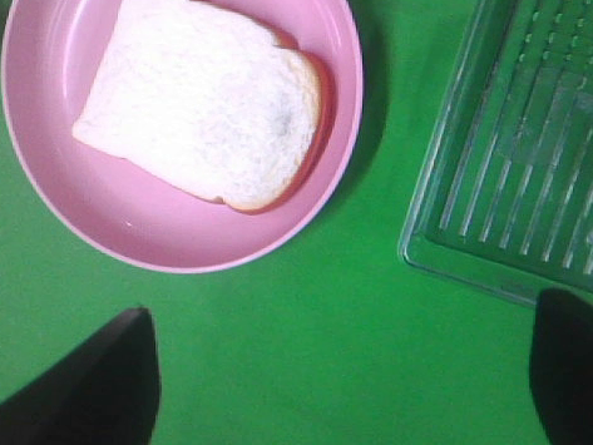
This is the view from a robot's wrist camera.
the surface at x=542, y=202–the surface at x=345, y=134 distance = 0.113 m
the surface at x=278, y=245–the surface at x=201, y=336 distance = 0.091 m
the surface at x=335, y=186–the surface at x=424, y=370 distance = 0.119 m
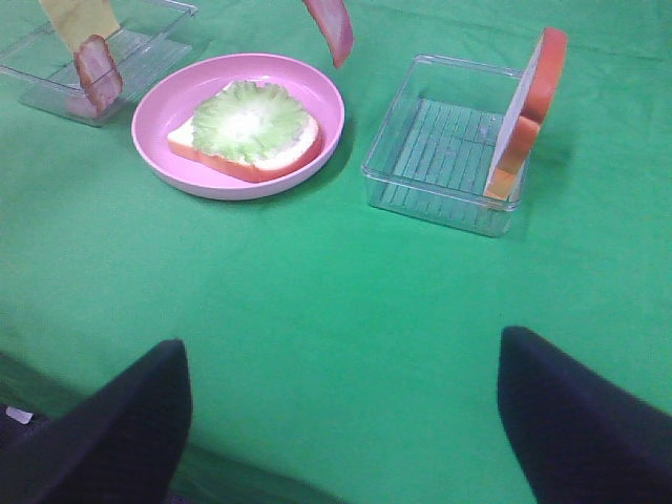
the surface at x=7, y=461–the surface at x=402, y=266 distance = 0.373 m
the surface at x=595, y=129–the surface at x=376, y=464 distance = 0.407 m
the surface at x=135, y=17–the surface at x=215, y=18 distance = 0.101 m
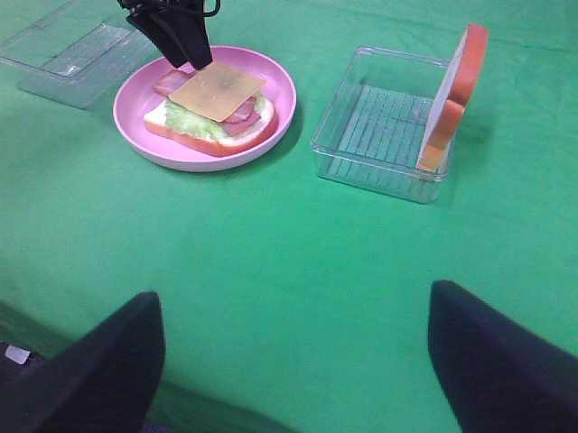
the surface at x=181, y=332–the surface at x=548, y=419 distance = 0.333 m
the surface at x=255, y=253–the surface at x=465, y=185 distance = 0.229 m
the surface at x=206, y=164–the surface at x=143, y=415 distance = 0.366 m
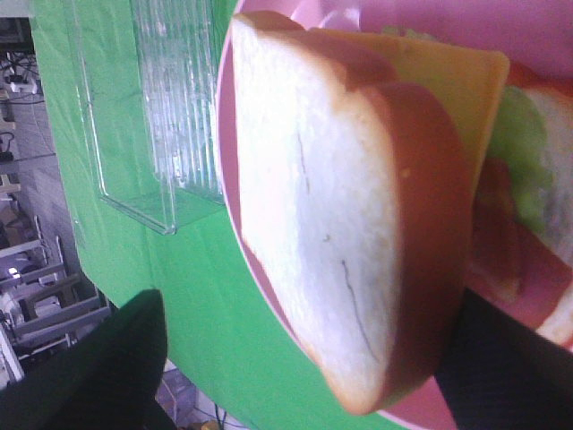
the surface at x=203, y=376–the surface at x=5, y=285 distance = 3.503 m
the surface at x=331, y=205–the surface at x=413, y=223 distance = 0.027 m
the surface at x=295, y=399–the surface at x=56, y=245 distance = 3.533 m
